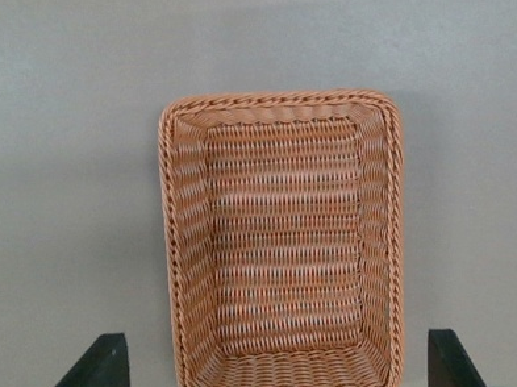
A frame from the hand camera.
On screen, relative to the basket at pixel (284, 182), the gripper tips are lower.
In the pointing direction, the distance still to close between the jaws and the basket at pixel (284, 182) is 16.0 inches.
